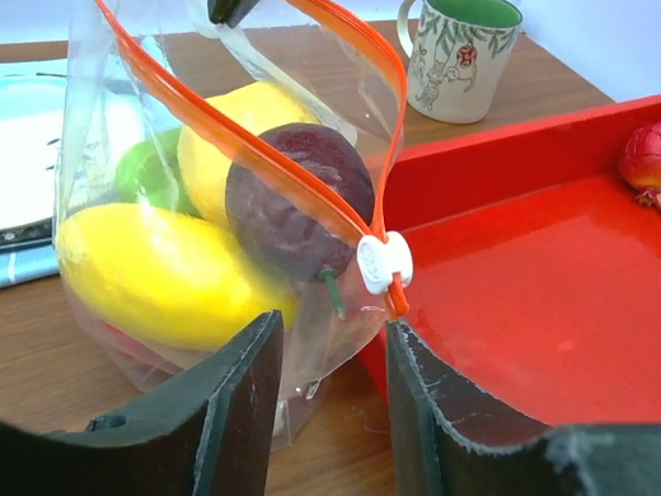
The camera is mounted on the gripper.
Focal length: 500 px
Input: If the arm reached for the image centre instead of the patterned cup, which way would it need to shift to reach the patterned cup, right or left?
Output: Right
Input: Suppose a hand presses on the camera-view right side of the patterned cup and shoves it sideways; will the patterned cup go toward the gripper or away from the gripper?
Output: Toward the gripper
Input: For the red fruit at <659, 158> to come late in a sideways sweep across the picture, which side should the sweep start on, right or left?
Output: Left
